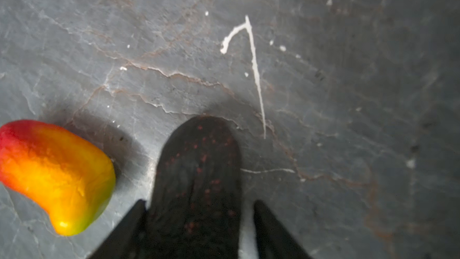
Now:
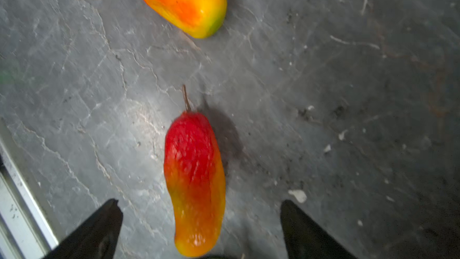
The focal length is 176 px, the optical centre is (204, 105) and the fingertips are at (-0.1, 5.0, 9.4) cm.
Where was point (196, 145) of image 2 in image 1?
out of view
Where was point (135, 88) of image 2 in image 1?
out of view
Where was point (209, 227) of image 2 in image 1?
out of view
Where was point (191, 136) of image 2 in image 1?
out of view
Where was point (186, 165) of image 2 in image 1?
out of view
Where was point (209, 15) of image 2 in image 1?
[75, 220]
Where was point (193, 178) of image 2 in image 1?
out of view
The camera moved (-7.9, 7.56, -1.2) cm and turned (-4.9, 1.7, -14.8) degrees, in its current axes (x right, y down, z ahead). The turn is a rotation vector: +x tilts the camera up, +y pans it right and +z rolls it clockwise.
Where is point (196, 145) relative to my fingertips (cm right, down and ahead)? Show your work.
Same point in image 1: out of view, so can't triangulate
Estimated depth ≈ 10.6 cm
Right of the camera ≈ -0.5 cm
Down from the camera ≈ 2.2 cm
From the fingertips = (right, down, depth) - fingertips = (-0.5, 2.2, 10.6) - (-0.1, 5.0, 9.4) = (-0.4, -2.8, 1.2) cm
Between the fingers? no
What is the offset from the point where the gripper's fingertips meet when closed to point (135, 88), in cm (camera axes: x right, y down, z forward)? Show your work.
Same point in image 1: out of view, so can't triangulate
Estimated depth ≈ 14.3 cm
Right of the camera = (x - centre x) * depth / focal length = (135 - 204) * 14.3 / 176 = -5.6 cm
Down from the camera = (y - centre y) * depth / focal length = (88 - 105) * 14.3 / 176 = -1.4 cm
From the fingertips = (right, down, depth) - fingertips = (-5.6, -1.4, 14.3) - (-0.1, 5.0, 9.4) = (-5.5, -6.4, 4.9) cm
Between the fingers? no
